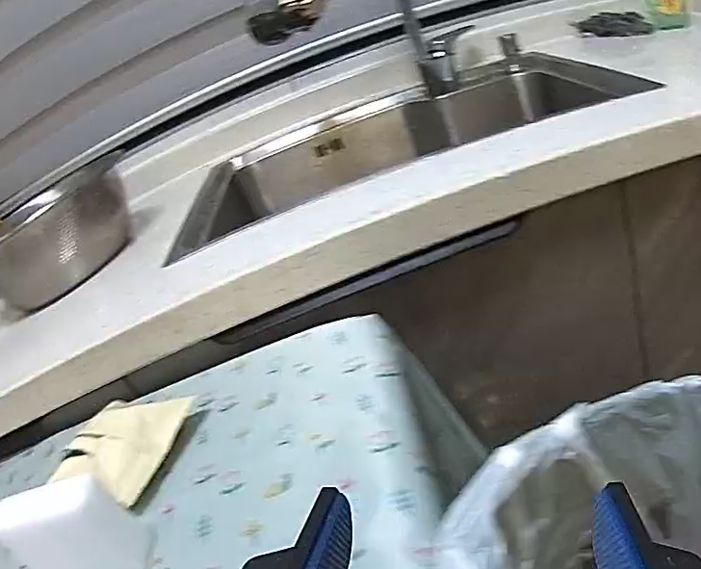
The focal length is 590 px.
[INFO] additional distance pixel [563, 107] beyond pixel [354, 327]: 12.3 in.
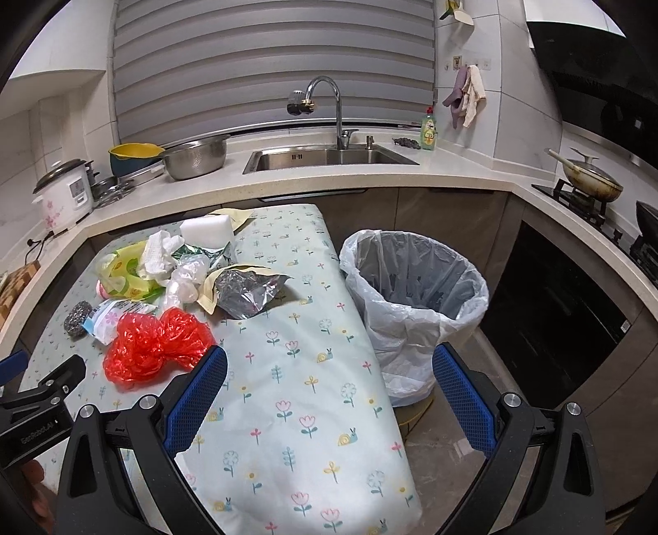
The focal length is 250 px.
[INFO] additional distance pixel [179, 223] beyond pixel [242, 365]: 13.0 in.
